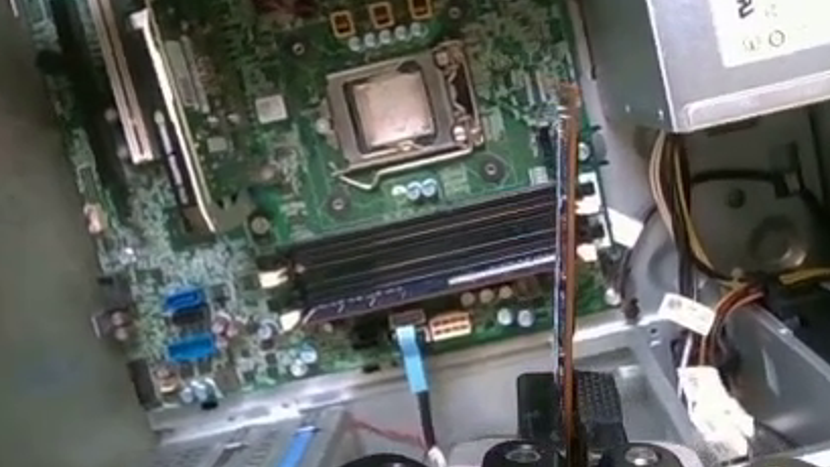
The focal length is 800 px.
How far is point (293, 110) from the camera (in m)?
0.380
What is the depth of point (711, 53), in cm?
23.7
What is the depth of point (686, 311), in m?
0.368
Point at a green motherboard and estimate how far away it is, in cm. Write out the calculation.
Position in the image: (354, 39)
Edges: (67, 141), (569, 33)
Size in the image = √((569 − 67)² + (141 − 33)²) = 513 px
True size ≈ 24.3 cm
Distance = focal length × true size ÷ size in the image = 800 × 24.3 ÷ 513 = 37.9 cm
